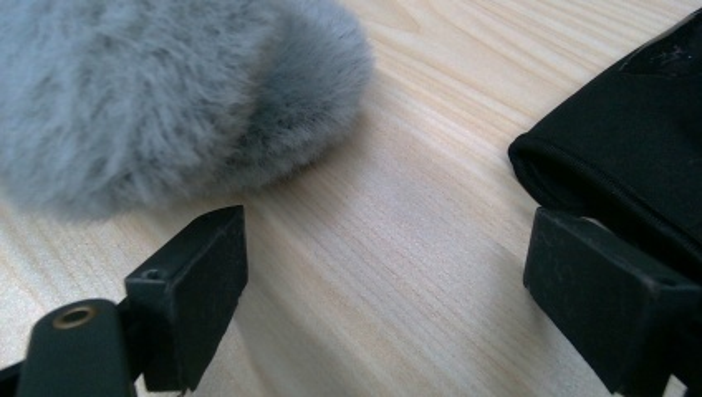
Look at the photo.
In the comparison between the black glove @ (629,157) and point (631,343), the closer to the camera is point (631,343).
